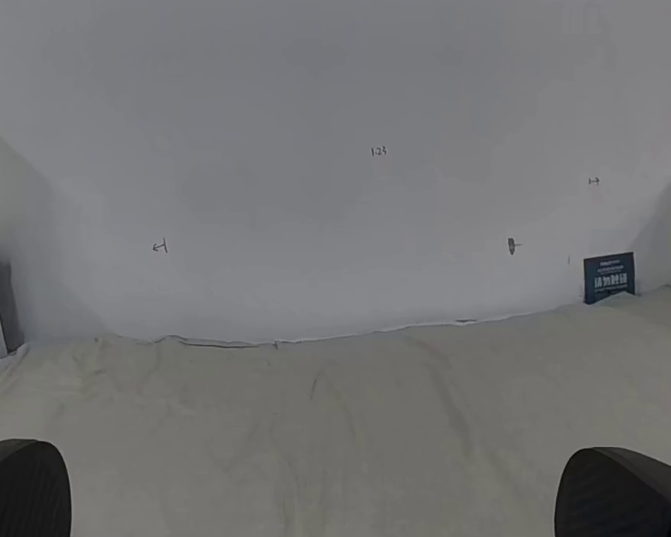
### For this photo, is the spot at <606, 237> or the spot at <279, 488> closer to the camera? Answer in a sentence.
Between the spot at <606, 237> and the spot at <279, 488>, the one more in the foreground is the spot at <279, 488>.

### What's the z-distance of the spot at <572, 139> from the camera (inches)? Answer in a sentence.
The spot at <572, 139> has a depth from the camera of 42.6 inches.

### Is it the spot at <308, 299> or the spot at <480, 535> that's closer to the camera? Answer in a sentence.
Of the two, the spot at <308, 299> and the spot at <480, 535>, the one nearest the camera is the spot at <480, 535>.

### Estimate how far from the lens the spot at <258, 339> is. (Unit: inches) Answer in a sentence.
The camera is separated from the spot at <258, 339> by 48.0 inches.

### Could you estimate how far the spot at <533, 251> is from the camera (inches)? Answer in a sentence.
The depth of the spot at <533, 251> is 44.8 inches.

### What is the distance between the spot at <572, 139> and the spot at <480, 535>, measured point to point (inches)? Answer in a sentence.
The direct distance between the spot at <572, 139> and the spot at <480, 535> works out to 42.4 inches.

